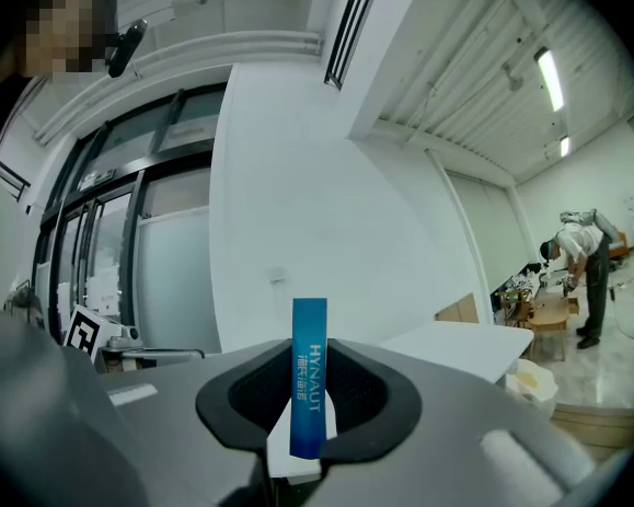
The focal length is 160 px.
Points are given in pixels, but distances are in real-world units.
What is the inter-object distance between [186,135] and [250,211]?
1.710 metres

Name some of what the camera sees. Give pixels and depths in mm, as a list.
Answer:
- box (310, 367): 93 mm

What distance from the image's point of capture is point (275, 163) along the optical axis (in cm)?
115.1

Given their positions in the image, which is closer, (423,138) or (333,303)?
(333,303)

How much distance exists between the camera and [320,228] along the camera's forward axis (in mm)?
1076

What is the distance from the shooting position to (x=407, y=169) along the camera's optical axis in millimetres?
1514

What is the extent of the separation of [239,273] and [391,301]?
98.5 centimetres

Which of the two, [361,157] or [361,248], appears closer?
[361,248]

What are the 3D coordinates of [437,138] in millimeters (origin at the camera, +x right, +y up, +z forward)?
(1689, 1618, 1775)

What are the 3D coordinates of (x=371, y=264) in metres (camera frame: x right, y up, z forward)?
(0.370, -0.073, 1.089)

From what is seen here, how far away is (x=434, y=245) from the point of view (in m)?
1.292

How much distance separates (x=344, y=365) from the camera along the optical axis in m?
0.082

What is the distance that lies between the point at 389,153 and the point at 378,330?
1.660 meters

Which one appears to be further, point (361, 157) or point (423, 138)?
point (423, 138)

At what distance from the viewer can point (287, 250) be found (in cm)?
98.5

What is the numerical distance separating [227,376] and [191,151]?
6.807 feet

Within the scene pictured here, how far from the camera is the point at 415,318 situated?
3.466ft

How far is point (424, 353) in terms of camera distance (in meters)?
0.534
